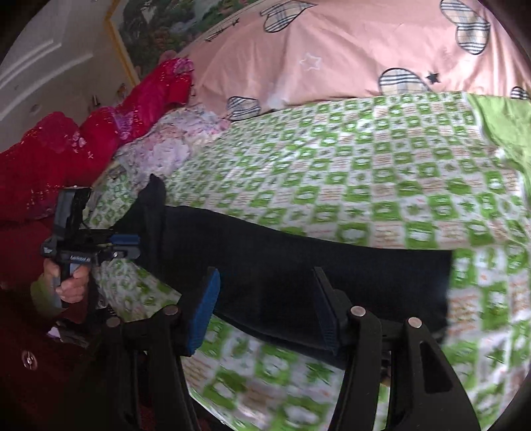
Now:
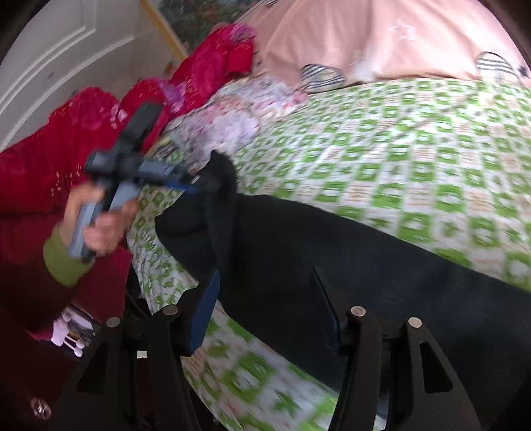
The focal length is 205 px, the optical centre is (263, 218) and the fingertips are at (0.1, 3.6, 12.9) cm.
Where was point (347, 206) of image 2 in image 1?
[234, 209]
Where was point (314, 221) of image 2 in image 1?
[208, 221]
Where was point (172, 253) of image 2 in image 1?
[132, 260]
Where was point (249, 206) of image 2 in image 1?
[172, 214]
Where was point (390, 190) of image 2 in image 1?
[264, 195]
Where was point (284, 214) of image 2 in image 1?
[191, 216]
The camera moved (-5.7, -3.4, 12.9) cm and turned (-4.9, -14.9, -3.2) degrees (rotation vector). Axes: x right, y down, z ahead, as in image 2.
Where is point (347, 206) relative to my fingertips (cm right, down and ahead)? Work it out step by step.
Match in image 1: (234, 209)
Lens distortion: too large to triangulate
Estimated depth ≈ 23.0 cm
Right of the camera ≈ 10.1 cm
Down from the camera ≈ -1.4 cm
From the fingertips = (right, down, depth) - fingertips = (10.1, -1.4, 23.0) - (0.1, 3.6, 12.9) = (10.0, -5.0, 10.1) cm
Would the fingertips close on that exact spot? no
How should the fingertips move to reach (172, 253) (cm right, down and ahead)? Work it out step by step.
Match in image 1: (132, 260)
Lens distortion: too large to triangulate
Estimated depth ≈ 31.3 cm
Right of the camera ≈ -15.1 cm
Down from the camera ≈ 5.8 cm
From the fingertips = (right, down, depth) - fingertips = (-15.1, 5.8, 31.3) - (0.1, 3.6, 12.9) = (-15.2, 2.2, 18.4) cm
Would the fingertips close on that exact spot? no
